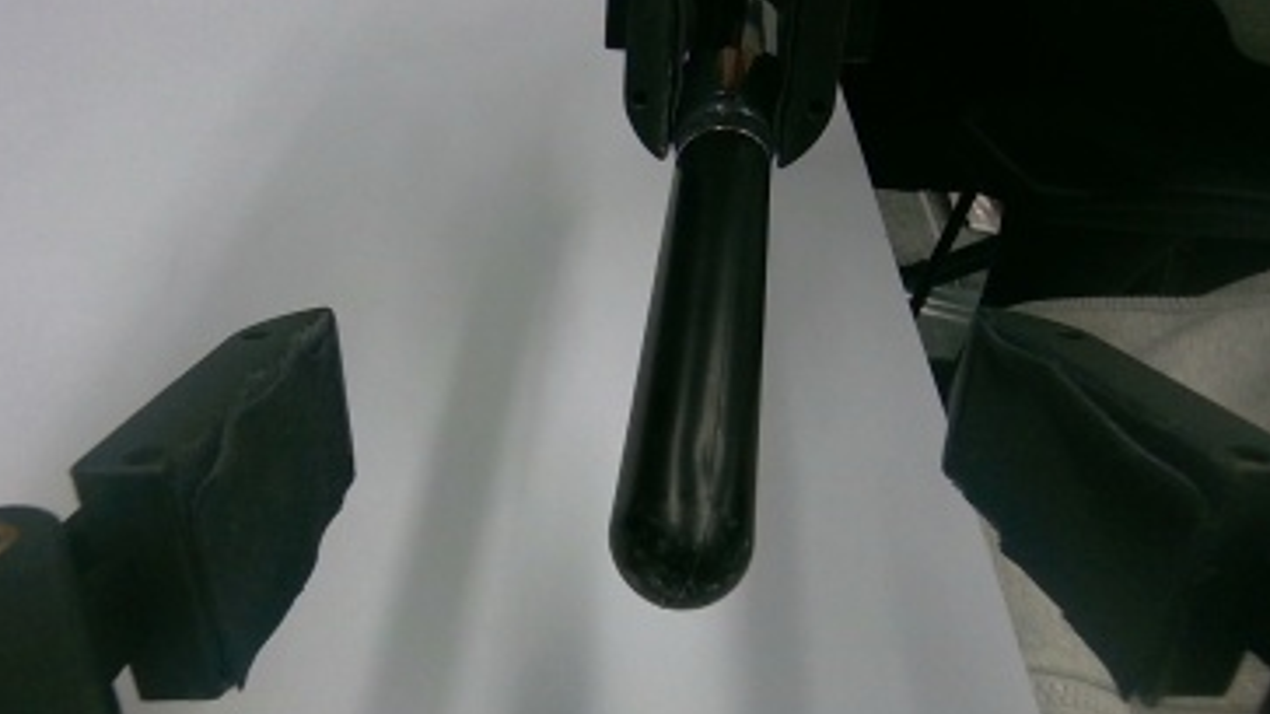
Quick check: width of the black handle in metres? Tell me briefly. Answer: Close to 0.014 metres.
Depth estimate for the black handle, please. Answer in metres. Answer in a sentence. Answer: It's 0.078 metres away.
